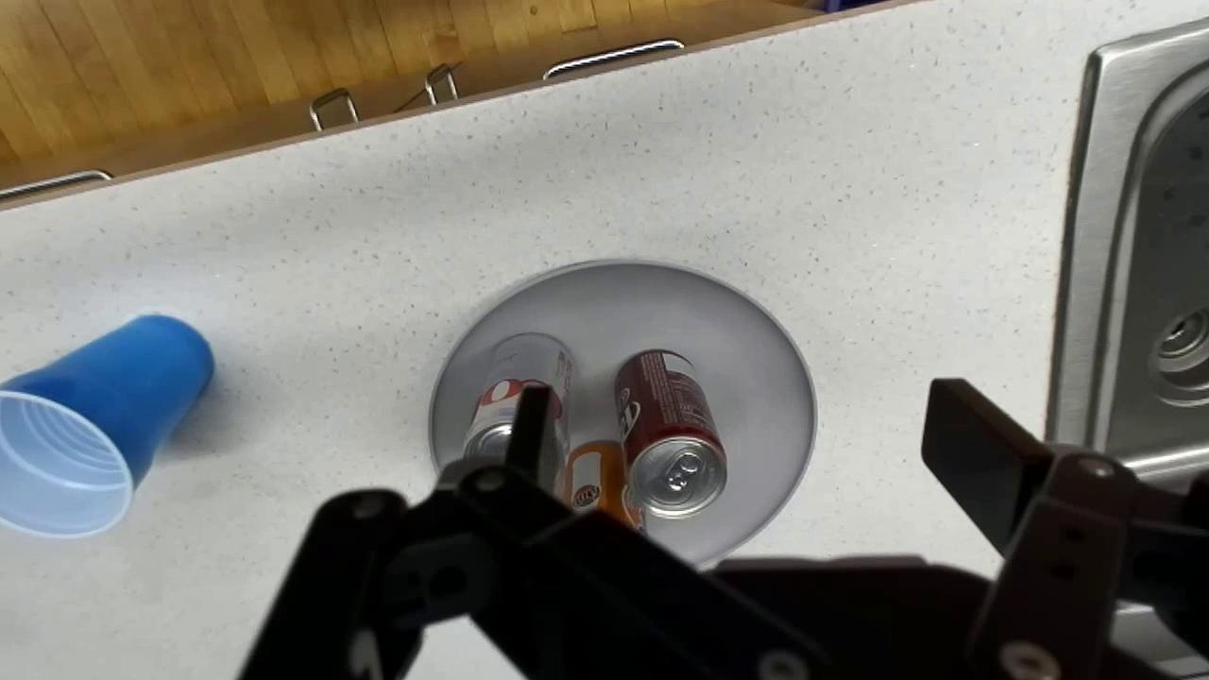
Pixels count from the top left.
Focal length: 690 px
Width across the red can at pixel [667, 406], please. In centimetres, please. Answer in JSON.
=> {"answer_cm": 5.2}
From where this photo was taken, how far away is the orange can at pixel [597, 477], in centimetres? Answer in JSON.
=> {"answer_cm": 45.0}
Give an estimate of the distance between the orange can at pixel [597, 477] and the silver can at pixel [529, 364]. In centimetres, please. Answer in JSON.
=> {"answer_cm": 9.5}
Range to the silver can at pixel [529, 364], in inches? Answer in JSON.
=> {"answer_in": 16.1}
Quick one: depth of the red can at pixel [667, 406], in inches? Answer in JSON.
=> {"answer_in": 15.3}
